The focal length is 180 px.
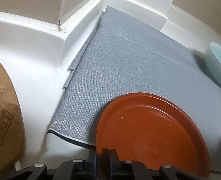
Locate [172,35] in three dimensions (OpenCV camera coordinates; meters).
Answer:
(0.164, -0.146, 0.435)

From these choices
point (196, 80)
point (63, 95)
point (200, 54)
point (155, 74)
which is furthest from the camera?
point (200, 54)

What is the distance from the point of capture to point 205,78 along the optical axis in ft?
1.11

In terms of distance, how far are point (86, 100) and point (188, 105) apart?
0.16m

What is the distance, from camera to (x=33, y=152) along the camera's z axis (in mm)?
150

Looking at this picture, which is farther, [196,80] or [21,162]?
[196,80]

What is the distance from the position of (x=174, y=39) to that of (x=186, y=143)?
304 mm

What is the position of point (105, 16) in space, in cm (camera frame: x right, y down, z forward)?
(-0.8, -14.2, 32.5)

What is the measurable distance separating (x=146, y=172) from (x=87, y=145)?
94 millimetres

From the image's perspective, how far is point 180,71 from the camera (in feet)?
1.03

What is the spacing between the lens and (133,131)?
18.6 centimetres

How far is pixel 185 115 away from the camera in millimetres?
209

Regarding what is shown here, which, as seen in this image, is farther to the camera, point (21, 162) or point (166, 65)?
point (166, 65)

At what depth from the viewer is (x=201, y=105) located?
0.28 m

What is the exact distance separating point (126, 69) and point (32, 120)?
14.8 cm

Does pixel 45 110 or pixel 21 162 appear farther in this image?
pixel 45 110

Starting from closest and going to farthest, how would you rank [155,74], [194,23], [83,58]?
[83,58], [155,74], [194,23]

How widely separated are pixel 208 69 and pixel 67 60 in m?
0.30

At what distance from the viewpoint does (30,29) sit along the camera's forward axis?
192 mm

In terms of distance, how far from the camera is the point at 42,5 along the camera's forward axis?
179mm

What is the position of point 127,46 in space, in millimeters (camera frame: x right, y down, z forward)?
(29, -75, 295)

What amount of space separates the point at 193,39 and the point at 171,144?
403 millimetres

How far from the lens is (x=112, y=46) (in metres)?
0.28
